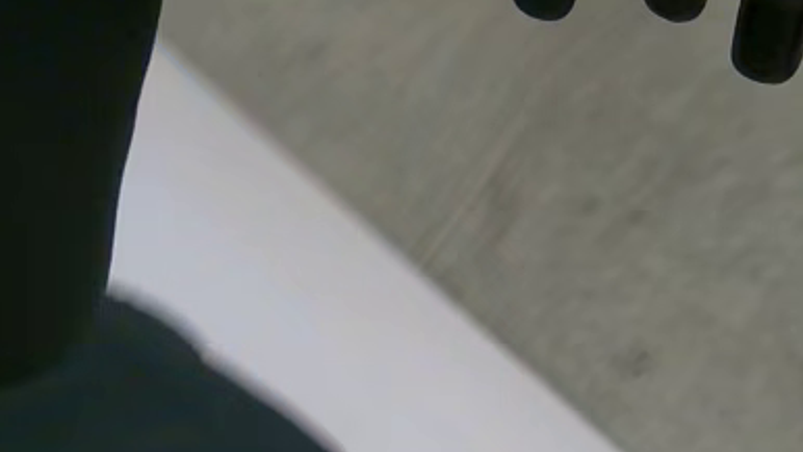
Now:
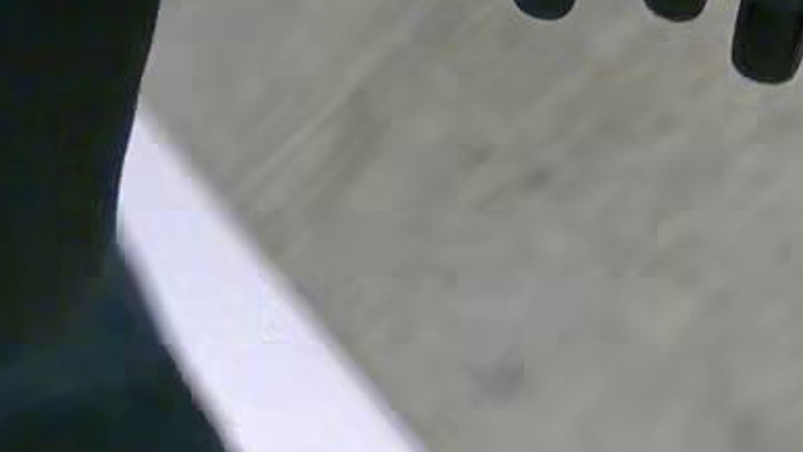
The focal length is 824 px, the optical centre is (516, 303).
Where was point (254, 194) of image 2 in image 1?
[436, 256]
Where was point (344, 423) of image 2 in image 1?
[530, 411]
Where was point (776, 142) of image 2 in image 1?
[802, 166]
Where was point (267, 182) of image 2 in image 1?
[443, 246]
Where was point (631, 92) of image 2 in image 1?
[690, 145]
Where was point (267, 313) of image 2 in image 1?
[464, 343]
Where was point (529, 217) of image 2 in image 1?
[632, 245]
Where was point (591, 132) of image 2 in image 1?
[666, 178]
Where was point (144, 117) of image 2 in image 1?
[349, 213]
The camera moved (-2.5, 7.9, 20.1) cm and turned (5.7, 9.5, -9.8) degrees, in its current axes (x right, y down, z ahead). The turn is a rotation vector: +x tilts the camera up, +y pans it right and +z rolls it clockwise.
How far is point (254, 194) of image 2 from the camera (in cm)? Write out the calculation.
Same point in image 1: (436, 256)
Lens distortion: small
With the camera's turn undone = (436, 256) rotated by (-5.7, -9.5, 9.8) degrees = (298, 312)
Parallax in y = 312 − 194 = 118 px
Pixels from centre = 312 − 303 = 9 px
Depth = (focal length × move down − pixels from centre × move ahead) ÷ parallax = (824 × 7.9 − 9 × 20.1) ÷ 118 = (6509.6 − 180.9) ÷ 118 = 6328.7 ÷ 118 = 53.6 cm
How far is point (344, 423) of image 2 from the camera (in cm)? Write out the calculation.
Same point in image 1: (530, 411)
Lens distortion: small
With the camera's turn undone = (530, 411) rotated by (-5.7, -9.5, 9.8) degrees = (366, 486)
Parallax in y = 486 − 423 = 63 px
Pixels from centre = 486 − 303 = 183 px
Depth = (focal length × move down − pixels from centre × move ahead) ÷ parallax = (824 × 7.9 − 183 × 20.1) ÷ 63 = (6509.6 − 3678.3) ÷ 63 = 2831.3 ÷ 63 = 44.9 cm
